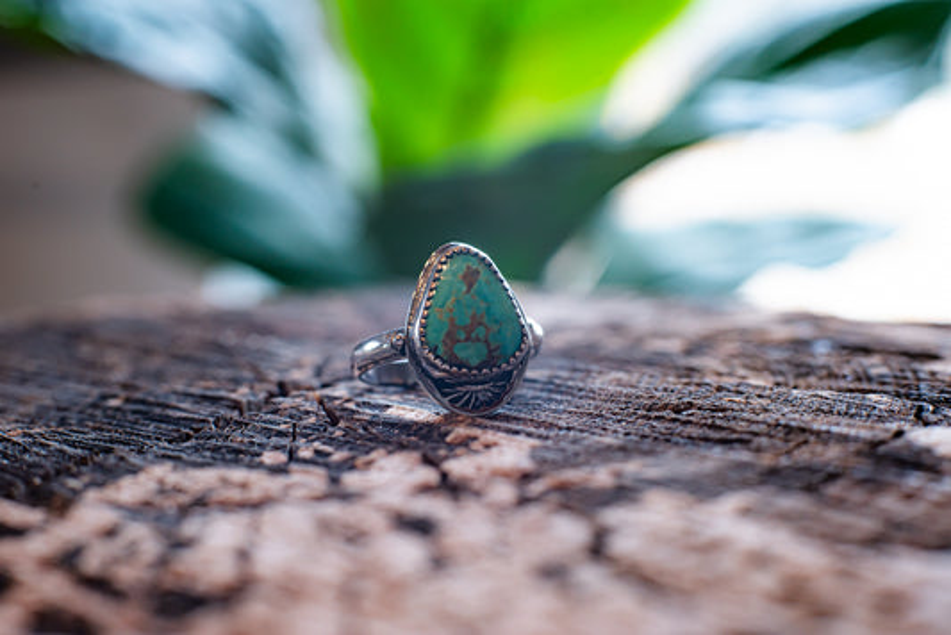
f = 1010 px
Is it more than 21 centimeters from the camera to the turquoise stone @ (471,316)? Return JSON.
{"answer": false}
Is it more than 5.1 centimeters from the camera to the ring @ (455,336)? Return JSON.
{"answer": true}
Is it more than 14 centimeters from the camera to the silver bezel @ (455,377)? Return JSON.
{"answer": false}
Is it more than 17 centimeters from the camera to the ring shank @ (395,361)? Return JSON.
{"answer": false}
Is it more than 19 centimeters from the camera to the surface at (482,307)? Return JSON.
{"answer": false}
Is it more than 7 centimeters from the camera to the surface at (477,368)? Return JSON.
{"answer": true}
